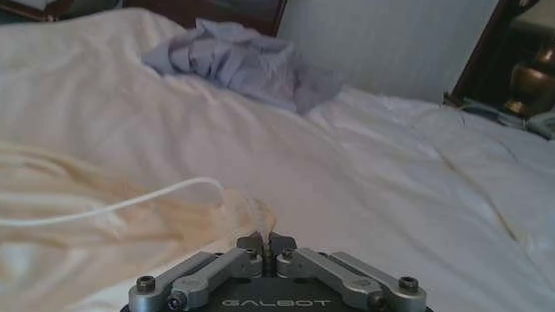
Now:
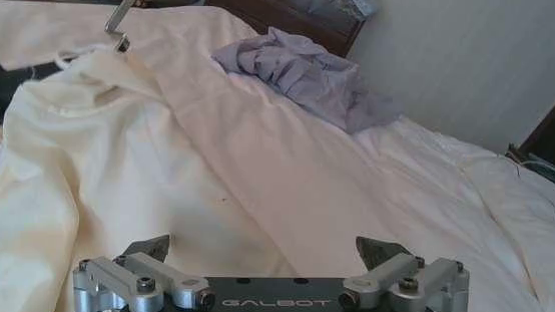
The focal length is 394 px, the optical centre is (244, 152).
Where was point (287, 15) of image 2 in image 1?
[209, 5]
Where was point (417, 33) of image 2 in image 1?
[338, 2]
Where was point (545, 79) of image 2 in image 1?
[461, 26]
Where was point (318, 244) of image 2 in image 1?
[301, 242]
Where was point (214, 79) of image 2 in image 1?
[150, 85]
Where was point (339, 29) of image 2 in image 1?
[264, 10]
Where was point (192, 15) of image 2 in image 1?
[112, 21]
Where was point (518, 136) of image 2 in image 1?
[449, 83]
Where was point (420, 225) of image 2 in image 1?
[393, 194]
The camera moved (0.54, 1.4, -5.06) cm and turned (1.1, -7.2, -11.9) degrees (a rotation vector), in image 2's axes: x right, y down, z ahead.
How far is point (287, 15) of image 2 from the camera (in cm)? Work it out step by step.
Match in image 1: (209, 5)
Lens distortion: small
Without the rotation = (209, 5) rotated by (-1.1, 7.2, 11.9) degrees = (288, 14)
Parallax in x = 288 − 287 = 1 px, too small to triangulate
Depth ≈ 286.3 cm
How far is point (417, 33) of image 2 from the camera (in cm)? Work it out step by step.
Match in image 1: (338, 2)
Lens distortion: small
Without the rotation = (338, 2) rotated by (-1.1, 7.2, 11.9) degrees = (421, 33)
Parallax in x = 421 − 417 = 4 px, too small to triangulate
Depth ≈ 307.9 cm
